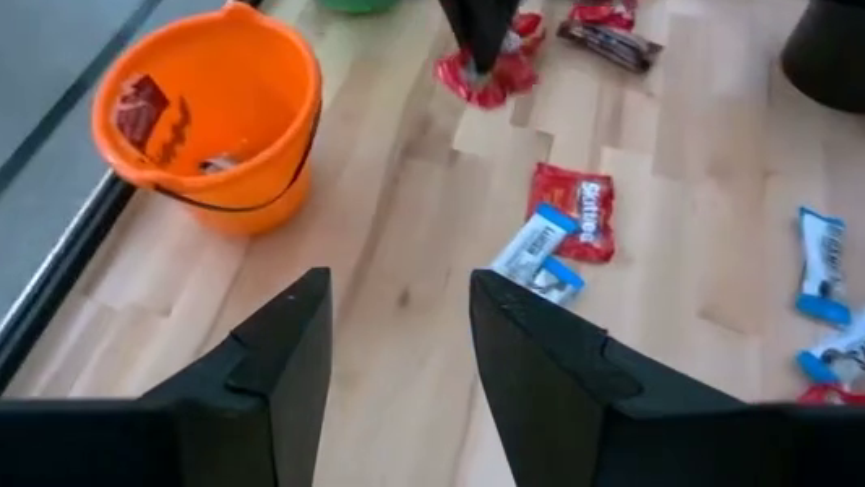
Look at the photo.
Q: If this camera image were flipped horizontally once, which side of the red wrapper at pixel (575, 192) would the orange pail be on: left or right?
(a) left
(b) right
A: (b)
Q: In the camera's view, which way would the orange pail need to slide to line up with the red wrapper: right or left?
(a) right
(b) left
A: (a)
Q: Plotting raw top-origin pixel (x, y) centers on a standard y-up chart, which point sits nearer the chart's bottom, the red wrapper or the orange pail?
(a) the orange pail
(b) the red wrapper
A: (a)
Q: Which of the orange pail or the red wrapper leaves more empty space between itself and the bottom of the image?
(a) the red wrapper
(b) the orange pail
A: (b)
